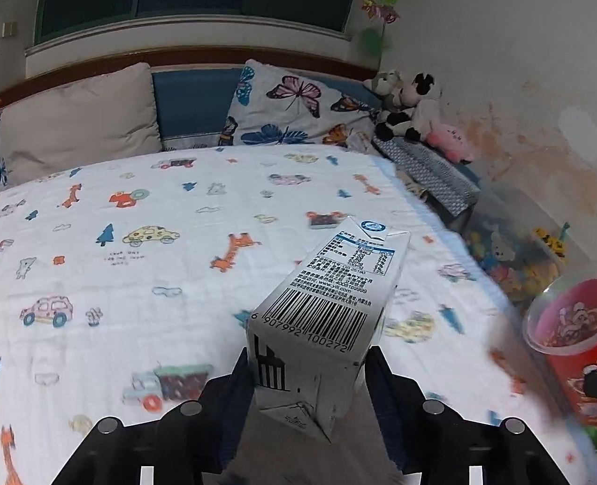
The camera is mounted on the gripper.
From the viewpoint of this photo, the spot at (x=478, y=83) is thirty-six inches away.
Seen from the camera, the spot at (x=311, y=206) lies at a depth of twelve inches.
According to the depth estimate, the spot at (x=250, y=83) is thirty-six inches from the camera.
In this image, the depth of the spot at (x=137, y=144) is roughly thirty-one inches.
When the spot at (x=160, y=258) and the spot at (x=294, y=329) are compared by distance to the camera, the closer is the spot at (x=294, y=329).
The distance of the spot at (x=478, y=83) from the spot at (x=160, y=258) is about fifty-one inches.
